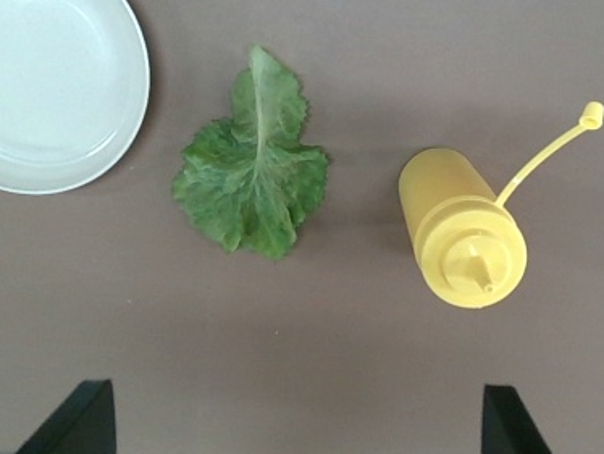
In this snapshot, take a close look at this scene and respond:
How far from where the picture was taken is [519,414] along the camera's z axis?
0.132m

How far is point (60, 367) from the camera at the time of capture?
0.593 meters

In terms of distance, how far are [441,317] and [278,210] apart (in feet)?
0.568

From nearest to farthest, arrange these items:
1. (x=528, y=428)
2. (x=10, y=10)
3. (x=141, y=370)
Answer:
1. (x=528, y=428)
2. (x=10, y=10)
3. (x=141, y=370)

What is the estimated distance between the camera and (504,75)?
0.475m

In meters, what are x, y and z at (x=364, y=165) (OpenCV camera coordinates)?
(0.051, -0.051, 0.509)

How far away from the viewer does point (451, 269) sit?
34.8cm

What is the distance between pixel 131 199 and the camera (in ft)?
1.753

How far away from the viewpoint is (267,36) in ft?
1.575

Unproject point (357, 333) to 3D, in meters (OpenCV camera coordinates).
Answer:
(0.050, 0.093, 0.561)

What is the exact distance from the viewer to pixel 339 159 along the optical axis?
509 millimetres

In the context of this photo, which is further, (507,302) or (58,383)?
(58,383)

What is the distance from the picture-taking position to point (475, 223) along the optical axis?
1.139 ft

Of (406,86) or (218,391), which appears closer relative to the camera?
(406,86)

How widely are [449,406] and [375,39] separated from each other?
1.100 ft

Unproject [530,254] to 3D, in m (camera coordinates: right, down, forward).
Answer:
(0.194, 0.023, 0.522)

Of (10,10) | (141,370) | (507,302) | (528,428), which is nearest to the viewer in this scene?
(528,428)

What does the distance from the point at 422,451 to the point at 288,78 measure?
14.39 inches

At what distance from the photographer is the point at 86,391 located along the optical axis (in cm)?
14.9

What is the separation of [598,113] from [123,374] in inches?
17.99

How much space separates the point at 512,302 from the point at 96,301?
36.4 centimetres

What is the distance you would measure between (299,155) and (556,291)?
0.825ft

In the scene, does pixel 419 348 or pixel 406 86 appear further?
pixel 419 348
